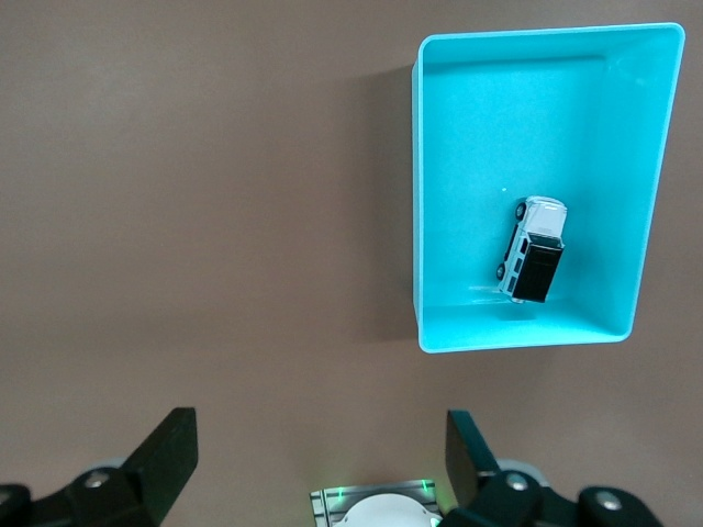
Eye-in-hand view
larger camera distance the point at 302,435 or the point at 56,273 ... The point at 302,435.
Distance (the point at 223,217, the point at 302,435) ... 342 millimetres.
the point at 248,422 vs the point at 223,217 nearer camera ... The point at 223,217.
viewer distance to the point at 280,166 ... 510 millimetres.
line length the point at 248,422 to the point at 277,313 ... 183 millimetres.
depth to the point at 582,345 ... 600 millimetres.
